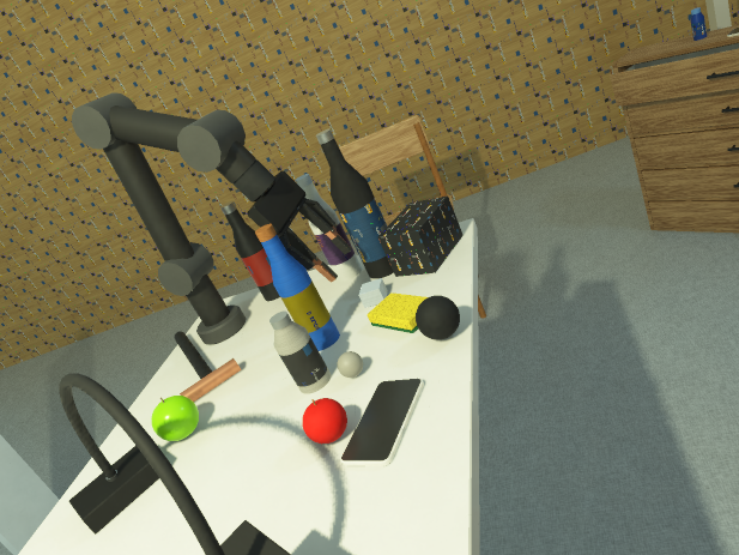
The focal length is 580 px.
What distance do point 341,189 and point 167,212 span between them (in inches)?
13.54

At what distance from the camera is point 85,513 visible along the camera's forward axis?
2.630 ft

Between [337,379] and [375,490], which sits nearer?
[375,490]

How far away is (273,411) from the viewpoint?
0.890 m

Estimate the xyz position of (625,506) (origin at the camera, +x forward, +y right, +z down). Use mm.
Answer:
(1485, 665, 593)

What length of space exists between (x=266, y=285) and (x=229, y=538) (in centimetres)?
75.9

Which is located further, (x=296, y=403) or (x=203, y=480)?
(x=296, y=403)

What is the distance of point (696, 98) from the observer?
210.9 cm

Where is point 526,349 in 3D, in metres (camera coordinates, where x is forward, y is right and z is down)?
(2.211, 0.604, 0.277)

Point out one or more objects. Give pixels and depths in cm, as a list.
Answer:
- hammer (203, 369): 106.4 cm
- ball (350, 365): 85.8 cm
- bottle (300, 354): 86.2 cm

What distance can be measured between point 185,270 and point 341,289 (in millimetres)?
312

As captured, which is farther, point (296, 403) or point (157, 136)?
point (157, 136)

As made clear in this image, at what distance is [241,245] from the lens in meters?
1.233

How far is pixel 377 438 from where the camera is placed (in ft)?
2.369

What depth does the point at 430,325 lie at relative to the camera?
32.85 inches

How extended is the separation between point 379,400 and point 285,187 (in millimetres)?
432

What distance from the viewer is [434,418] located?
722mm

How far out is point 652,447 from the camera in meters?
1.604
